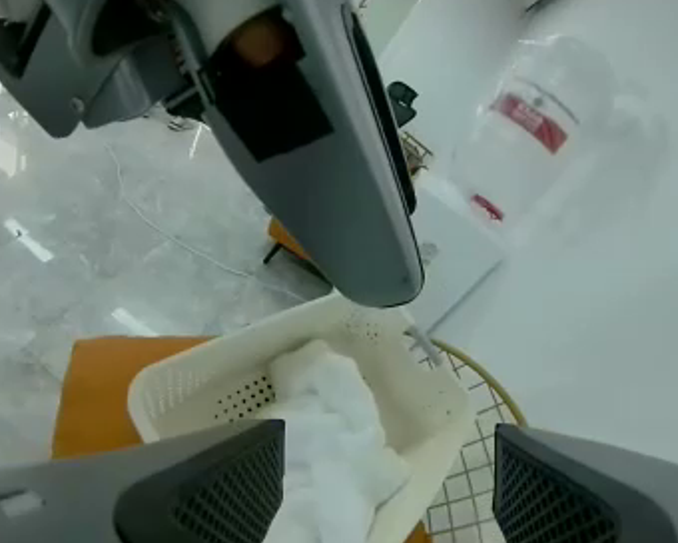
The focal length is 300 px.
**how far is the surface at (x=521, y=326) from the surface at (x=361, y=168) in real life**
Around 569 mm.

**Straight-line distance, the surface at (x=298, y=382) to the surface at (x=186, y=156)?**
approx 1905 mm

**How far does the camera sit from the surface at (x=521, y=326)?**
I'd say 505 mm.

**Between the surface at (x=449, y=30) and the surface at (x=258, y=170), what's the distance?**
Close to 3832 mm.

**Give me the depth of the surface at (x=361, y=168).**
Depth: 70 mm.

